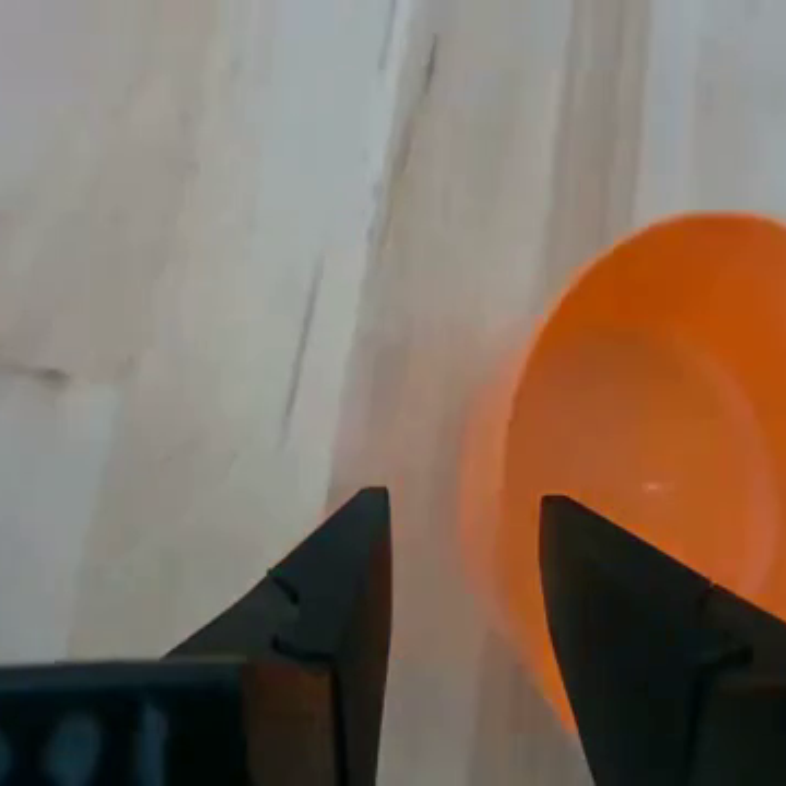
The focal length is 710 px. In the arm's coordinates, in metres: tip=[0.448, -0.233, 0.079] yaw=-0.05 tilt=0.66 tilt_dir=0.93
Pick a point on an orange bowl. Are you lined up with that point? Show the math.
Orange bowl: pixel (717, 400)
Where the gripper would land if lowered vertically: (357, 526)
Offset right in the picture ≈ 0.098 m
Offset up in the picture ≈ 0.033 m
Picture right, in the arm's axes = (cos(yaw), sin(yaw)) = (cos(-0.05), sin(-0.05)) = (0.999, -0.050)
Picture up, in the arm's axes = (-sin(yaw), cos(yaw)) = (0.050, 0.999)
Move = offset right * picture right + offset up * picture up = 0.098 * (0.999, -0.050) + 0.033 * (0.050, 0.999) = (0.100, 0.028) m
Goal = tip + move = (0.448, -0.233) + (0.100, 0.028) = (0.548, -0.205) m
Length of the move = sqrt(0.100^2 + 0.028^2) = 0.104 m
Lined up (within 0.02 m)? 0.104 >= 0.02, so no
